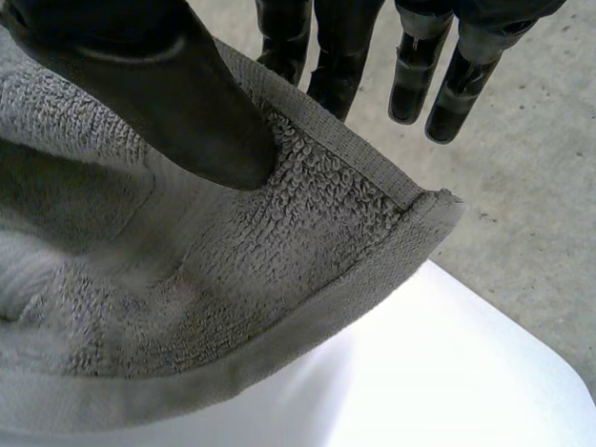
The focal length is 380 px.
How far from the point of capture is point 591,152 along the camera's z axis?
1.677 ft

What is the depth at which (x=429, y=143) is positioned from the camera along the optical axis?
597 millimetres

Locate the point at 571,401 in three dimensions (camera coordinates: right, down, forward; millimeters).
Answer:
(342, 223, 469)

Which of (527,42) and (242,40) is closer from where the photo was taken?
(527,42)

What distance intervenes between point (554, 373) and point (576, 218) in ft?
0.71

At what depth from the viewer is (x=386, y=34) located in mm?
597

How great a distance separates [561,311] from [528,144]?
0.832 feet

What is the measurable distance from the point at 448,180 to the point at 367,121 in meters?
0.16

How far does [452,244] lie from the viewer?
61.0 centimetres

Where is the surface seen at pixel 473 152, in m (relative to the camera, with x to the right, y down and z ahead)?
(0.268, -0.108, 0.573)

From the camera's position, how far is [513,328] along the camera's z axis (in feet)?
1.84

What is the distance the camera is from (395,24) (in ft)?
1.93

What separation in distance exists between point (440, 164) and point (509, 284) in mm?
216

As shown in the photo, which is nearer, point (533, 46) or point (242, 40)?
point (533, 46)

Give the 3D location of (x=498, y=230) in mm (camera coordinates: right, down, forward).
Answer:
(308, 10, 578)

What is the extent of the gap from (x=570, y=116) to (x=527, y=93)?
0.06 meters

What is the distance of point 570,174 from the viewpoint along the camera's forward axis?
0.53 metres

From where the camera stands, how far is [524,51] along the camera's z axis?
52.3 cm

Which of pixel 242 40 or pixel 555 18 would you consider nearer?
pixel 555 18

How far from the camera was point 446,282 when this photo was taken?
580 mm

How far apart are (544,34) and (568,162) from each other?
0.585 ft
